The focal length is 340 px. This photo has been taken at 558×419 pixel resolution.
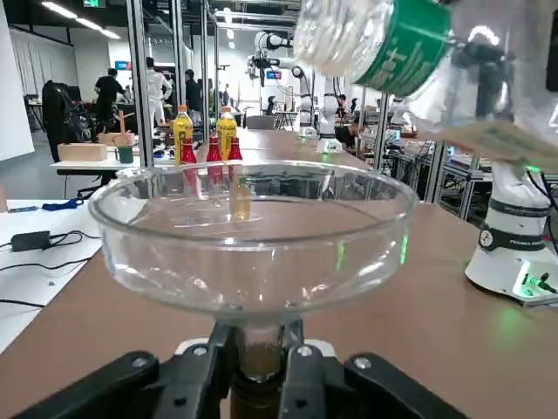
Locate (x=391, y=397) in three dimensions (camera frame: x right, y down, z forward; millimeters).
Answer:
(29, 47, 87)

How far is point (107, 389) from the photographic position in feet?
0.297

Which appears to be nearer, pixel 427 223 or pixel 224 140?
pixel 224 140

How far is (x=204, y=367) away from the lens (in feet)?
0.331

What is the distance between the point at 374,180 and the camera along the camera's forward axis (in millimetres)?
174

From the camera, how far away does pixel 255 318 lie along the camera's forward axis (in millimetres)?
110

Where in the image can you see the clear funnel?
(254, 229)

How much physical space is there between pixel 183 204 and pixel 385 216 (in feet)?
0.361

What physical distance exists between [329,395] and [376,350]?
0.546 m

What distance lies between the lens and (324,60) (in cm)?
20.7

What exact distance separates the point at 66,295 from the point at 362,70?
29.69 inches

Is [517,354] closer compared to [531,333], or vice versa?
[517,354]

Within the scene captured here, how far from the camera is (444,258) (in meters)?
0.935

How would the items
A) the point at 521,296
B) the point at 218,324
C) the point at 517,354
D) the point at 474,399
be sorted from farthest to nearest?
the point at 521,296 → the point at 517,354 → the point at 474,399 → the point at 218,324

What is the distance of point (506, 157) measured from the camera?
0.194 meters

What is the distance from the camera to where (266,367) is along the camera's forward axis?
13.8 cm

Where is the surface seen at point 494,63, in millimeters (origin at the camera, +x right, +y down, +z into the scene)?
(109, -77, 170)
